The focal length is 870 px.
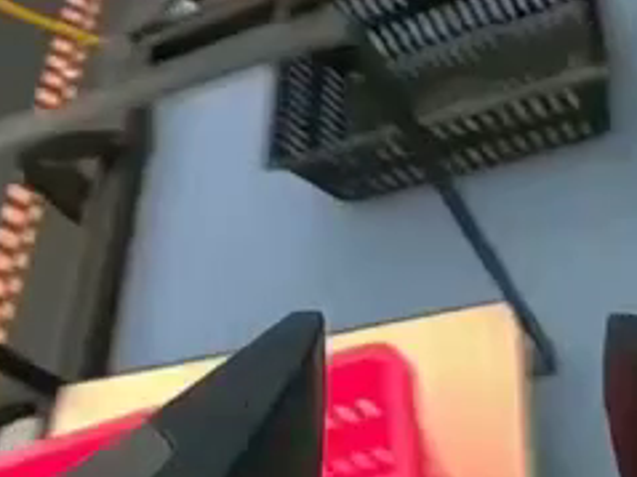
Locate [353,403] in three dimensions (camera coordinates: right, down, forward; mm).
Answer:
(10, 46, 244)

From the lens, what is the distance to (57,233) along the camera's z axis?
49.4 cm

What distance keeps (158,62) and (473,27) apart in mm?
215

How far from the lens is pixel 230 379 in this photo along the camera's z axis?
0.282 feet

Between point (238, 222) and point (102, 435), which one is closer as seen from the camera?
point (102, 435)

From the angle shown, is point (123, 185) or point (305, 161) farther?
point (123, 185)

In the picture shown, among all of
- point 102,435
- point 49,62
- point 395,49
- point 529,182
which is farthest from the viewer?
point 49,62

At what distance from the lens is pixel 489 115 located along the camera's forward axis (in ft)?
1.142

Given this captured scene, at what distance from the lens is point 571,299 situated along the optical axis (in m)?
0.333

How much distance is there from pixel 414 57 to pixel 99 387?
0.221 meters

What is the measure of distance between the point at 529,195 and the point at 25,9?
2532mm

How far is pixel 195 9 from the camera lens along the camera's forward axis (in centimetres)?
54.2

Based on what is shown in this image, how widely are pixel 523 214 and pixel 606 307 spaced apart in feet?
0.196

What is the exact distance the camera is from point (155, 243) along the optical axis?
46.8 centimetres

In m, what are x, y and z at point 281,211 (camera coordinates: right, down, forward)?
(-0.018, -0.013, 0.434)

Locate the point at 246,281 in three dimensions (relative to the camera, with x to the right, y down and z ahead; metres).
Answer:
(-0.034, 0.020, 0.422)

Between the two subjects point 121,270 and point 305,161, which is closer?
point 305,161

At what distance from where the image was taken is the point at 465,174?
0.391 m

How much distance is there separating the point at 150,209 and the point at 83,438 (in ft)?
0.796

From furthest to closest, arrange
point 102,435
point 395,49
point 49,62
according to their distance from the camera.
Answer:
point 49,62, point 395,49, point 102,435

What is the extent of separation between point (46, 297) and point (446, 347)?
0.835 ft

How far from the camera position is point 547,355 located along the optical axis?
1.053ft

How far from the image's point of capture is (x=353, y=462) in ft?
0.884
